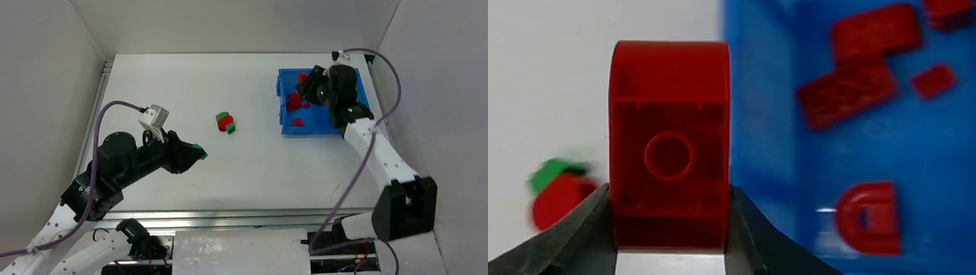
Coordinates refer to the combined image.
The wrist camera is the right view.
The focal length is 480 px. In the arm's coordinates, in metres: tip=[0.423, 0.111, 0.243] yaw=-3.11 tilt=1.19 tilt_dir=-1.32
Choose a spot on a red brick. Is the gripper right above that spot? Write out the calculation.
Red brick: pixel (669, 140)
Going straight down, the gripper lands at: (670, 196)
Gap right in the image ≈ 0.013 m
Gap up in the image ≈ 0.012 m
Image right, in the arm's axes = (cos(yaw), sin(yaw)) = (cos(-3.11), sin(-3.11)) = (-1.000, -0.032)
Image up, in the arm's axes = (-sin(yaw), cos(yaw)) = (0.032, -1.000)
Move = gap right · image right + gap up · image up = 0.013 · (-1.000, -0.032) + 0.012 · (0.032, -1.000) = (-0.013, -0.012) m
Target = tip + move = (0.423, 0.111) + (-0.013, -0.012) = (0.410, 0.099) m
Distance to move = √((-0.013)² + (-0.012)²) = 0.018 m
Lined up (within 0.02 m)? 0.018 < 0.02, so yes
